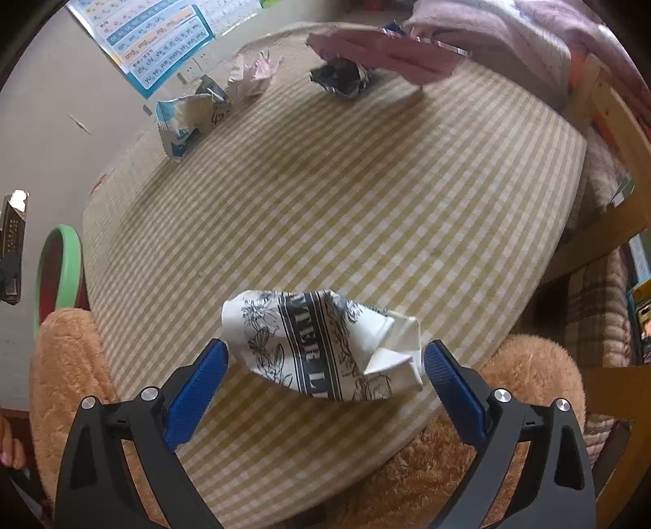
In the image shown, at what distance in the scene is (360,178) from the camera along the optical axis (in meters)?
0.158

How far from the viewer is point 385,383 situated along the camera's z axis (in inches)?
3.89

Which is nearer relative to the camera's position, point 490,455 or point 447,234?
point 490,455

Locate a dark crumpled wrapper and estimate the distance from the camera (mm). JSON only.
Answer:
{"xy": [342, 77], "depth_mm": 172}

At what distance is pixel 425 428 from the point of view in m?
0.109

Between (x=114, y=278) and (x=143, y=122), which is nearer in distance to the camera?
(x=114, y=278)

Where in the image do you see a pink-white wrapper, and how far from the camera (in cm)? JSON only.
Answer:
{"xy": [252, 73], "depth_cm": 19.0}

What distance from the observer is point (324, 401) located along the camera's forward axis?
0.125 m

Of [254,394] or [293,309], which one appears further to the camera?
[254,394]

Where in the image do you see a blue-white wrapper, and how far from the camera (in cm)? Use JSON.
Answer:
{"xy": [187, 118], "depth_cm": 18.1}

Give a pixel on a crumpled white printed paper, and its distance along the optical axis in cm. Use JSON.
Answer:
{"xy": [322, 346], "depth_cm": 10.1}

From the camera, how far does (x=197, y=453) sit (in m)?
0.126

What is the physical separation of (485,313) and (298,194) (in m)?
0.140

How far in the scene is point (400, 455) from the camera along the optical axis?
0.107 metres

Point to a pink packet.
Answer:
[387, 49]

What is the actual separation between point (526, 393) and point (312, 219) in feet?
0.539

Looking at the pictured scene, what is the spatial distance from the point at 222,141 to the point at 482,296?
0.811ft

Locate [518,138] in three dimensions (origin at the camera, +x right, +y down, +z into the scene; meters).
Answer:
(0.166, -0.118, 0.143)

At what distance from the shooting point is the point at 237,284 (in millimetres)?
155

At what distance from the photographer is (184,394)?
6.9cm

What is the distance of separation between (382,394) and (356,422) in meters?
0.033

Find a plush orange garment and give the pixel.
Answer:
(73,366)

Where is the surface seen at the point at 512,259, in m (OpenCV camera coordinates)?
(0.115, -0.009, 0.122)
